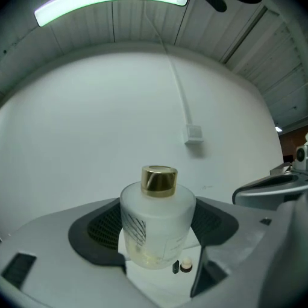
What's the depth of pixel (221, 84) in this frame, in millimetres? Digits only.
630
Would pixel (106, 176) be more than 900 millimetres from the camera in this shot?
no
hey which is further back, pixel (173, 97) or pixel (83, 179)
pixel (173, 97)
Find the distance between pixel (212, 173) and the camera. Report lengths in millimetres. Digits only.
427
How far is pixel (161, 105) from where the picture was taken, in millimetres? Digits only.
460
